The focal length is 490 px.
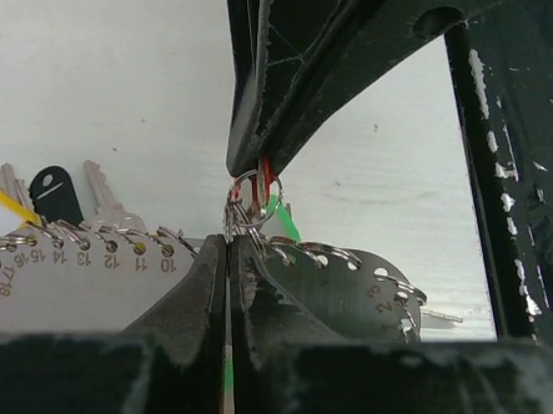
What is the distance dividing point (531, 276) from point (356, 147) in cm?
9.4

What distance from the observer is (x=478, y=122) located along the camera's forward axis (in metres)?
0.255

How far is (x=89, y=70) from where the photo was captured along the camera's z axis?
243mm

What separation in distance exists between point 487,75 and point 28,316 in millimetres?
250

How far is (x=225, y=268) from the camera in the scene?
4.51 inches

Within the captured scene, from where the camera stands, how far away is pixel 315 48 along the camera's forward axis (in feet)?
0.321

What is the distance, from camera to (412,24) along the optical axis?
0.090m

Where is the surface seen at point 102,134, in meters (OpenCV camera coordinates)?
(-0.084, -0.035, 0.229)

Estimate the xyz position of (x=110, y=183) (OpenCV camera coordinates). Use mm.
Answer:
(-76, -11, 218)

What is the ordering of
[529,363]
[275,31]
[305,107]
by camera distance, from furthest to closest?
[305,107] > [275,31] > [529,363]

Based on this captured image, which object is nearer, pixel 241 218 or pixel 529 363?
pixel 529 363

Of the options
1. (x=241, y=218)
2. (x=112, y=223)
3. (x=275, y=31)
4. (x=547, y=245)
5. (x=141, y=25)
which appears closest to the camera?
(x=275, y=31)

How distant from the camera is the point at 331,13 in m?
0.088

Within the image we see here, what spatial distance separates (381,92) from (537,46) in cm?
9.9

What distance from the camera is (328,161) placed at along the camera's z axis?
0.774 feet

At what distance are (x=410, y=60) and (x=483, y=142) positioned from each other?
0.060 metres

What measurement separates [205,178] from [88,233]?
7.4 centimetres

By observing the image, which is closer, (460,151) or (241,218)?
(241,218)

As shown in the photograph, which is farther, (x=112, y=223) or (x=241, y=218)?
(x=112, y=223)

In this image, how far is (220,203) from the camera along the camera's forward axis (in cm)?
22.0

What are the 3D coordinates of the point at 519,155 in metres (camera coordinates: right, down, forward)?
(0.119, -0.026, 0.248)

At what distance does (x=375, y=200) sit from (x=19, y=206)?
0.161 meters

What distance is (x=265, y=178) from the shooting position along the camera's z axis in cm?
13.8
